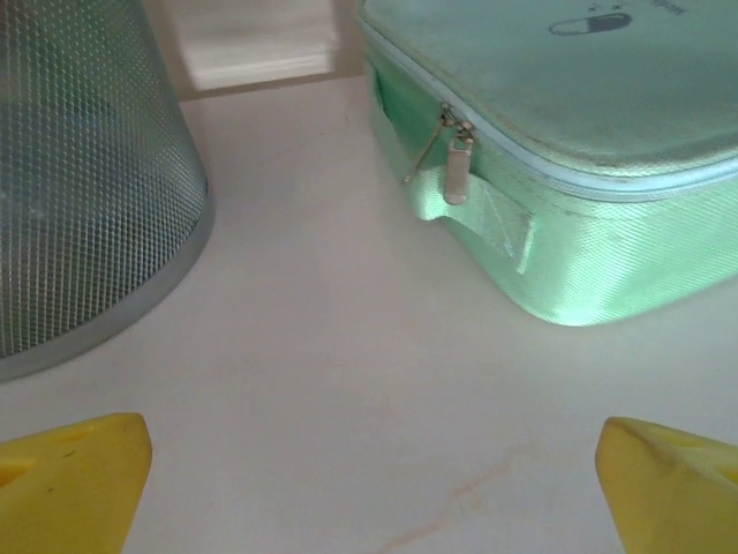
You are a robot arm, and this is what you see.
So how far away from us is pixel column 560, row 141 in this picture, in millimeters? Use a full sentence.
=> The camera is separated from pixel column 560, row 141 by 162 mm.
What's the camera's distance to pixel column 70, row 301, in millimeters? Use a full sentence.
=> The depth at pixel column 70, row 301 is 222 mm.
quick q: pixel column 693, row 187 under 83 mm from the cam? Reply YES or NO.
=> NO
Report the point-to-point distance between pixel column 361, row 362 and pixel column 560, row 141. Use millimeters. Use a full sentence.
=> distance from pixel column 361, row 362 to pixel column 560, row 141 is roughly 126 mm
whats closer to the camera pixel column 611, row 204 or pixel column 536, row 271
Use a full sentence.
=> Pixel column 611, row 204 and pixel column 536, row 271 differ in depth, and the closer of them is pixel column 611, row 204.
Please compare pixel column 589, row 417 and pixel column 361, row 362 and say which is nearer to the camera. Use a full sentence.
=> Of pixel column 589, row 417 and pixel column 361, row 362, nearest the camera position is pixel column 589, row 417.
Judging from the image, how far is pixel column 536, row 271 from pixel column 693, row 187, in millimeters? Use a full sentence.
=> As the crow flies, pixel column 536, row 271 to pixel column 693, row 187 is 67 mm.
